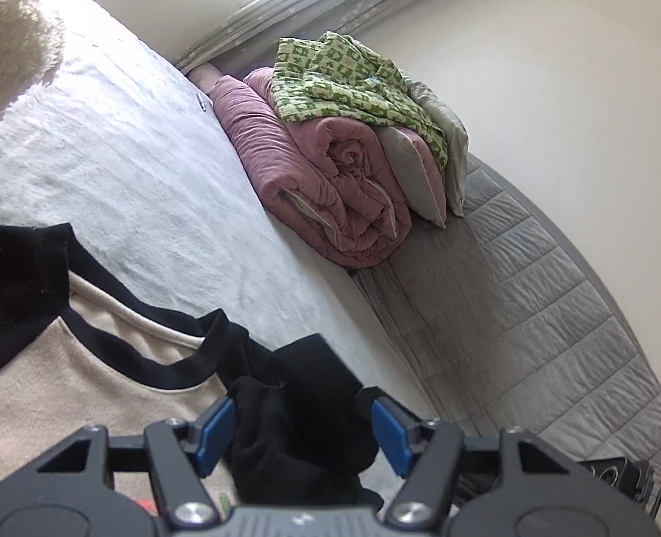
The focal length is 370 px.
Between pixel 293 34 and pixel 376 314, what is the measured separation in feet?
5.993

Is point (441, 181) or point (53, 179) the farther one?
point (441, 181)

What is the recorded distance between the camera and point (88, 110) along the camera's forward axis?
0.322 meters

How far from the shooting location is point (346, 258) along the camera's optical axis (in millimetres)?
1033

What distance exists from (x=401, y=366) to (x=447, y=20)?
2147 millimetres

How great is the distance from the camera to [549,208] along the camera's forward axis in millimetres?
1133

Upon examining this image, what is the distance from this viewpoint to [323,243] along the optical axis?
3.079ft

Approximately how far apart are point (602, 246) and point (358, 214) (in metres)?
0.830

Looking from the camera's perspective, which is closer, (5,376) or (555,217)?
(5,376)

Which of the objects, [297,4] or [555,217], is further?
[297,4]

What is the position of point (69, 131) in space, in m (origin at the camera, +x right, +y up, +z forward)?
(-0.233, 0.136, 0.263)

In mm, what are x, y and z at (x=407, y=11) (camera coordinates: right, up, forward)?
(555, 1782, 2064)

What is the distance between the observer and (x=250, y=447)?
19.2 centimetres

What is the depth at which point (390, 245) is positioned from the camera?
1.099m

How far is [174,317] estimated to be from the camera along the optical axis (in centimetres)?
23.9

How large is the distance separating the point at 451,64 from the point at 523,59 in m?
0.389

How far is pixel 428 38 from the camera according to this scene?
6.021 feet

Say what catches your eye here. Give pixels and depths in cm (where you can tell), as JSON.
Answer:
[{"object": "grey bed sheet", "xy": [133, 165], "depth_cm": 34.1}, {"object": "green patterned cloth", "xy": [346, 81]}, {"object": "rolled pink quilt", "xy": [333, 181], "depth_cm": 85.8}, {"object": "cream shirt", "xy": [32, 390], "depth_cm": 11.1}, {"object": "grey quilted headboard", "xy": [530, 315], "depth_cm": 92.8}]
